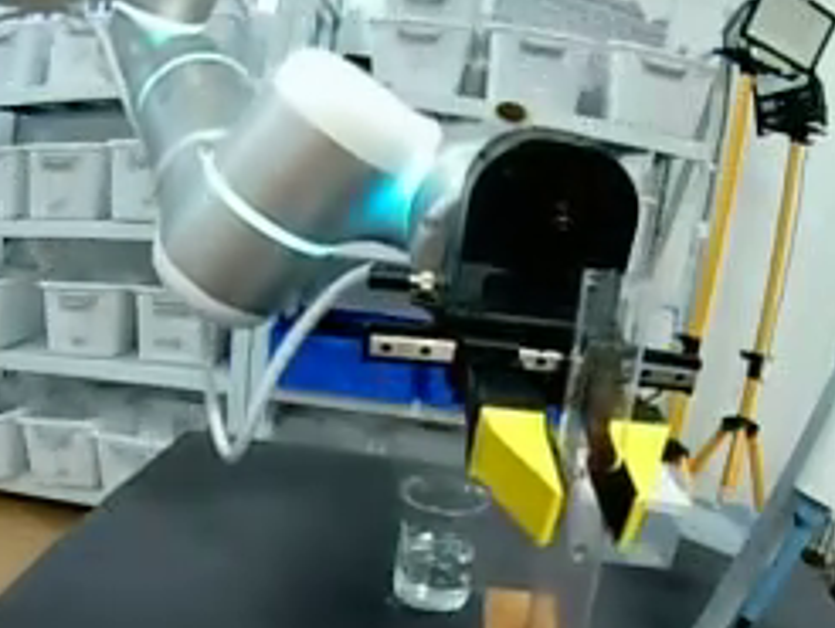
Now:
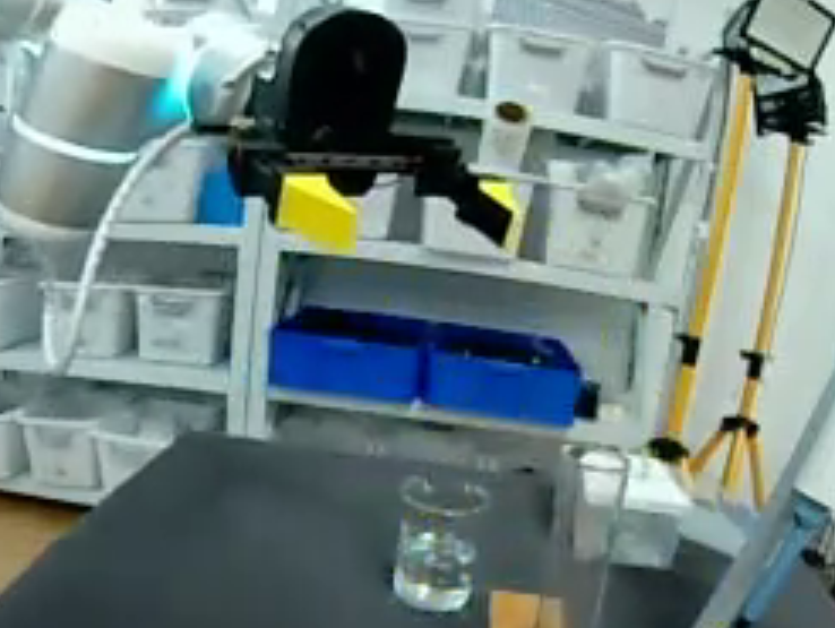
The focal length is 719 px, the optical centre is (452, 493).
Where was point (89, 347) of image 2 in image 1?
[90, 348]
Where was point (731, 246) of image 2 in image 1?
[731, 245]
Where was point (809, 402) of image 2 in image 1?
[809, 402]
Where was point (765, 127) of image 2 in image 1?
[765, 127]
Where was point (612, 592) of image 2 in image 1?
[608, 591]
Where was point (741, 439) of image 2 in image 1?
[741, 439]
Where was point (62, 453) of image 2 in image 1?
[63, 453]
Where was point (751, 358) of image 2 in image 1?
[751, 358]
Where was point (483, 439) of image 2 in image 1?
hidden
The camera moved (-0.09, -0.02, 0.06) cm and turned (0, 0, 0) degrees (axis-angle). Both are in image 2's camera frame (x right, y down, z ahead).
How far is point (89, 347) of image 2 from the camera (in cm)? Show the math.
In image 1: (90, 348)
Lens distortion: too large to triangulate
Depth ≈ 196.1 cm
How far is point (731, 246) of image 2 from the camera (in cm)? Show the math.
In image 1: (731, 245)
Lens distortion: too large to triangulate
Depth ≈ 222.1 cm
